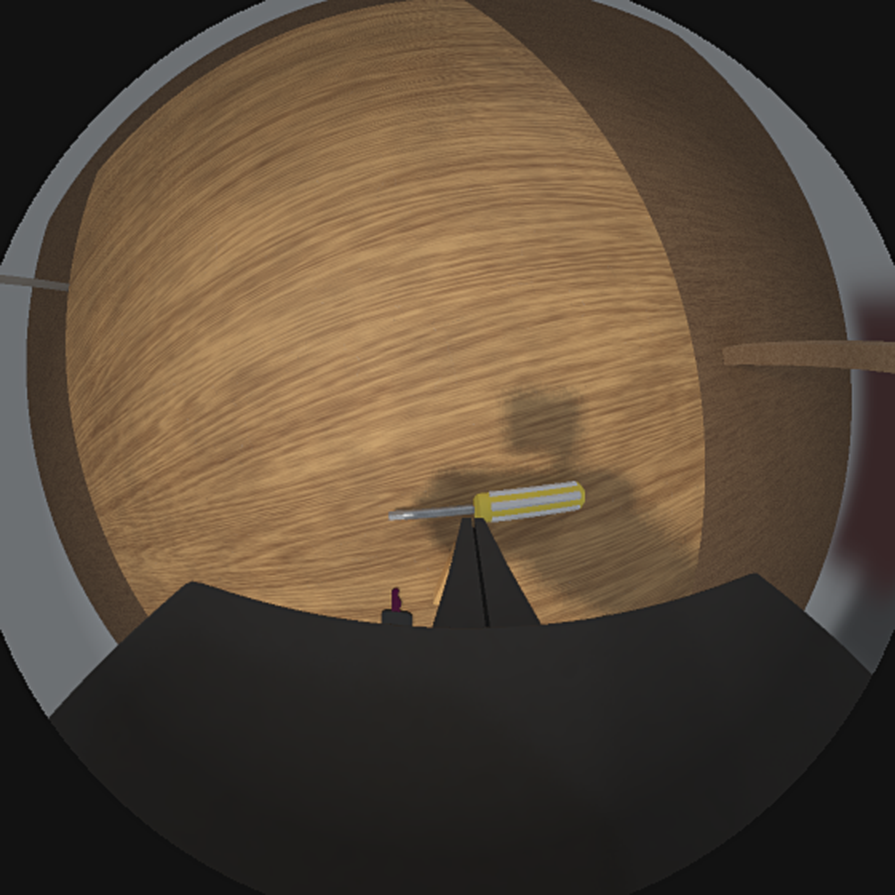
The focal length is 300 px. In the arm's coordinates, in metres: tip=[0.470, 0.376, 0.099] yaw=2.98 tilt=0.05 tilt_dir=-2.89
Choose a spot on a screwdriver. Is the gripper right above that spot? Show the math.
Screwdriver: at (509, 504)
Going straight down, the gripper lands at: (460, 475)
Gap right in the picture ≈ 0.028 m
Gap up in the picture ≈ -0.013 m
Picture right, in the arm's axes = (cos(yaw), sin(yaw)) = (cos(2.98), sin(2.98)) = (-0.987, 0.161)
Picture up, in the arm's axes = (-sin(yaw), cos(yaw)) = (-0.161, -0.987)
Move = gap right × picture right + gap up × picture up = 0.028 × (-0.987, 0.161) + (-0.013) × (-0.161, -0.987) = (-0.026, 0.017) m
New position = tip + move = (0.470, 0.376) + (-0.026, 0.017) = (0.444, 0.393) m
Length of the move = √((-0.026)² + 0.017²) = 0.031 m
Lined up (within 0.02 m)? 0.031 ≥ 0.02, so no
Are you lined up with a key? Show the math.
Key: at (397, 612)
Going straight down, the gripper lands at: (460, 475)
Gap right in the picture ≈ -0.047 m
Gap up in the picture ≈ -0.115 m
Picture right, in the arm's axes = (cos(yaw), sin(yaw)) = (cos(2.98), sin(2.98)) = (-0.987, 0.161)
Picture up, in the arm's axes = (-sin(yaw), cos(yaw)) = (-0.161, -0.987)
Move = gap right × picture right + gap up × picture up = -0.047 × (-0.987, 0.161) + (-0.115) × (-0.161, -0.987) = (0.065, 0.106) m
New position = tip + move = (0.470, 0.376) + (0.065, 0.106) = (0.535, 0.482) m
Length of the move = √(0.065² + 0.106²) = 0.124 m
Lined up (within 0.02 m)? 0.124 ≥ 0.02, so no
